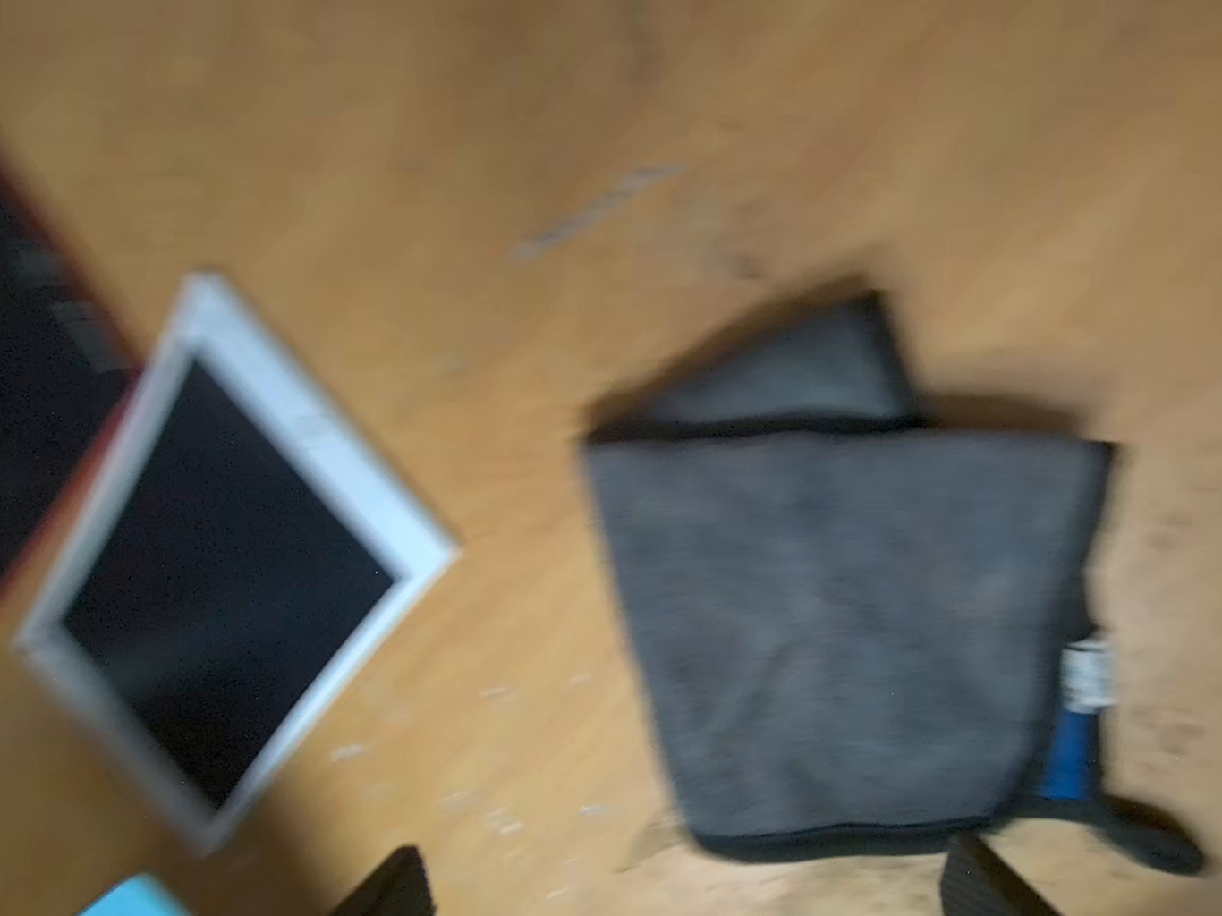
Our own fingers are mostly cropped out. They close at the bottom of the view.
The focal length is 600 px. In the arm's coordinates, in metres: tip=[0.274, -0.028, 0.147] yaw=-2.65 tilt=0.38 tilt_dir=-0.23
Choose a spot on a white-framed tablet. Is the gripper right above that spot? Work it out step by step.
White-framed tablet: at (252, 553)
Where the gripper would land: (765, 617)
Error right in the picture ≈ -0.250 m
Error up in the picture ≈ -0.001 m
Picture right, in the arm's axes = (cos(yaw), sin(yaw)) = (cos(-2.65), sin(-2.65)) = (-0.882, -0.472)
Picture up, in the arm's axes = (-sin(yaw), cos(yaw)) = (0.472, -0.882)
Move = error right × picture right + error up × picture up = -0.250 × (-0.882, -0.472) + (-0.001) × (0.472, -0.882) = (0.220, 0.119) m
Goal = tip + move = (0.274, -0.028) + (0.220, 0.119) = (0.494, 0.091) m
Length of the move = √(0.220² + 0.119²) = 0.250 m
Lined up (within 0.02 m)? 0.250 ≥ 0.02, so no
